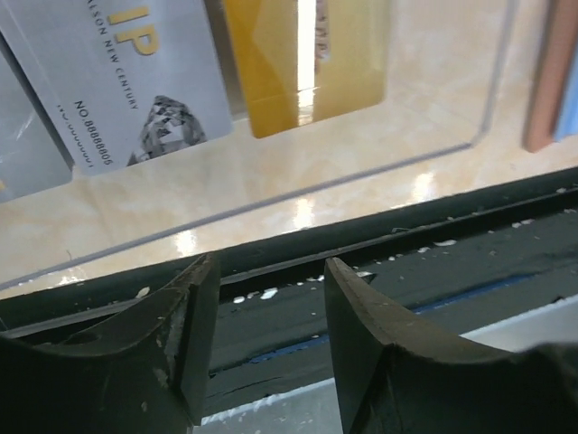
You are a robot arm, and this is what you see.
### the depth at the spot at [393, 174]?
21.6 centimetres.

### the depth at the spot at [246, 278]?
23.0 centimetres.

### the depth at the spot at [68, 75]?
11.9 centimetres.

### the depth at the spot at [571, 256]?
33.2 centimetres.

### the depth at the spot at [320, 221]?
21.8 centimetres.

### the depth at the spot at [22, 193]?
13.6 centimetres.

